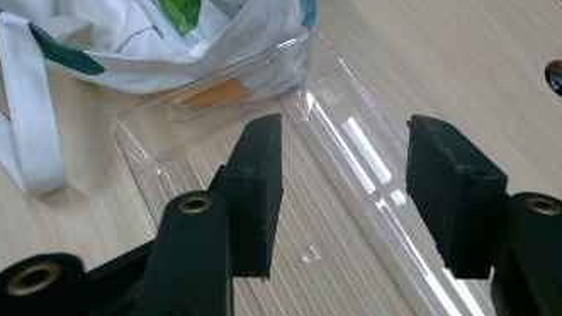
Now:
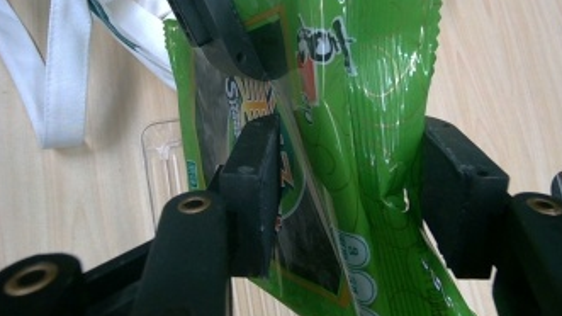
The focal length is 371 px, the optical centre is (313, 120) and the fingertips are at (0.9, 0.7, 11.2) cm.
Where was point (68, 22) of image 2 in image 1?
[20, 61]
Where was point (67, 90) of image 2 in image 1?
[35, 124]
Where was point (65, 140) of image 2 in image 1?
[48, 178]
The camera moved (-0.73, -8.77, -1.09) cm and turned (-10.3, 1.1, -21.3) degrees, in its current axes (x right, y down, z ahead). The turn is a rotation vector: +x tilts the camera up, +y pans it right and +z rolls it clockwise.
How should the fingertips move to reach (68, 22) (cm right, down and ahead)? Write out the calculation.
Same point in image 1: (20, 61)
Lens distortion: small
Without the rotation = (20, 61) rotated by (10.3, -1.1, 21.3) degrees = (44, -126)
Parallax in y = -126 − 22 = -148 px
Pixels from centre = -126 − 120 = -246 px
Depth = (focal length × move down − pixels from centre × move ahead) ÷ parallax = (371 × (-8.77) − (-246) × (-1.09)) ÷ (-148) = (-3253.67 − 268.14) ÷ (-148) = -3521.81 ÷ (-148) = 23.8 cm
Right of the camera ≈ -15.9 cm
Down from the camera ≈ -6.3 cm
From the fingertips = (right, down, depth) − fingertips = (-15.9, -6.3, 23.8) − (0.9, 0.7, 11.2) = (-16.8, -7.0, 12.6) cm
Between the fingers? no
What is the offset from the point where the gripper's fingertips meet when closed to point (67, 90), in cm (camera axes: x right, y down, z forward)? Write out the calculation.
Same point in image 1: (35, 124)
Lens distortion: small
Without the rotation = (35, 124) rotated by (10.3, -1.1, 21.3) degrees = (44, -51)
Parallax in y = -51 − 90 = -141 px
Pixels from centre = -51 − 120 = -171 px
Depth = (focal length × move down − pixels from centre × move ahead) ÷ parallax = (371 × (-8.77) − (-171) × (-1.09)) ÷ (-141) = (-3253.67 − 186.39) ÷ (-141) = -3440.06 ÷ (-141) = 24.4 cm
Right of the camera ≈ -16.4 cm
Down from the camera ≈ -2.0 cm
From the fingertips = (right, down, depth) − fingertips = (-16.4, -2.0, 24.4) − (0.9, 0.7, 11.2) = (-17.3, -2.7, 13.2) cm
Between the fingers? no
